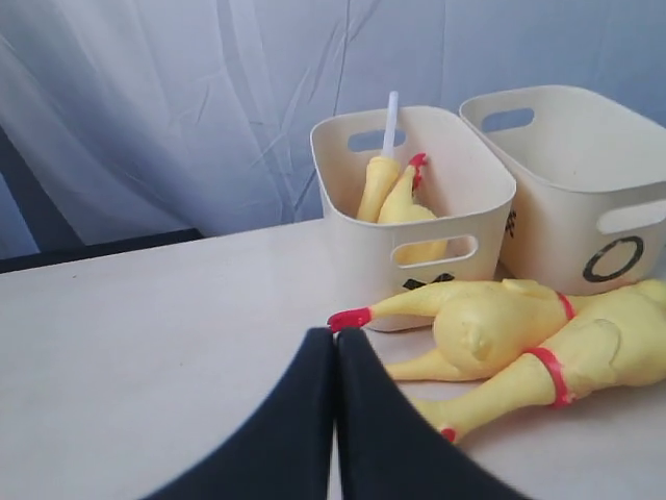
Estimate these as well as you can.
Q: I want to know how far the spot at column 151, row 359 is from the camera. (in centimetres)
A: 52.2
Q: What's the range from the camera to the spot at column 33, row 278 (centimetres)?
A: 64.3
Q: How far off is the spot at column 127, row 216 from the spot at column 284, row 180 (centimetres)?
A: 32.7
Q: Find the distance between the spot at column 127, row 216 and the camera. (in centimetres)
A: 95.6
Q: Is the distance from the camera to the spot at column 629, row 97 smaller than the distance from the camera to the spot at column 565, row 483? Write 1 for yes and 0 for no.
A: 0
